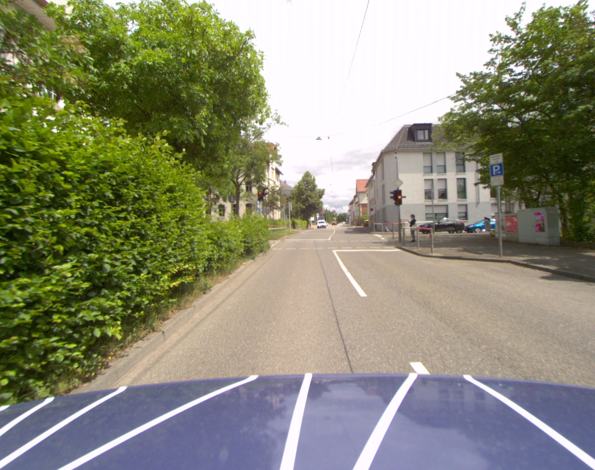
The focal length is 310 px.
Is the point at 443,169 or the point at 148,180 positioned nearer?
the point at 148,180

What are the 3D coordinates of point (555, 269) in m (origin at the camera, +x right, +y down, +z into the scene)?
(7.29, 0.95, 8.47)

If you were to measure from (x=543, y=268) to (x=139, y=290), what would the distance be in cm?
1025

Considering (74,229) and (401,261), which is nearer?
(74,229)

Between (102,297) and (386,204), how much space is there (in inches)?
1337

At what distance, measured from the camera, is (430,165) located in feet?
106

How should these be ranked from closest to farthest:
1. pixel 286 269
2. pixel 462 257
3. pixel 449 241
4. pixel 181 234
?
pixel 181 234, pixel 286 269, pixel 462 257, pixel 449 241

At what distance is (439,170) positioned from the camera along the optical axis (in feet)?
107

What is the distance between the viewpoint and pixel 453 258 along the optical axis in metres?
11.0

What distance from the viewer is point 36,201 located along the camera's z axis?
7.94ft

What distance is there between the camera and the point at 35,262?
2331 mm

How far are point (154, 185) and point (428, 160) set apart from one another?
3342 centimetres

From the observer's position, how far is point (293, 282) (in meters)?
8.16

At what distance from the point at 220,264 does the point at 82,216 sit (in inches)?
202

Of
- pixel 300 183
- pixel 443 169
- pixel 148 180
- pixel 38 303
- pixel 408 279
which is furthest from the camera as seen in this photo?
pixel 300 183

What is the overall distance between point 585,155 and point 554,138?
300 cm

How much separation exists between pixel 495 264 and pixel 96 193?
10.7m

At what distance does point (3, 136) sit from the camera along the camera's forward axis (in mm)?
2320

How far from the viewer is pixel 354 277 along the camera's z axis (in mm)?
8553

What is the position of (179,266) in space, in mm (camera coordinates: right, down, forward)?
(-1746, 461, 4723)

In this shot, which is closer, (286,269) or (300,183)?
(286,269)

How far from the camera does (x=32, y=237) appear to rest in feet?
7.66

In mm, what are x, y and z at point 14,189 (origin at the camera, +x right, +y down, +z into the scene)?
(-1883, -310, 2136)
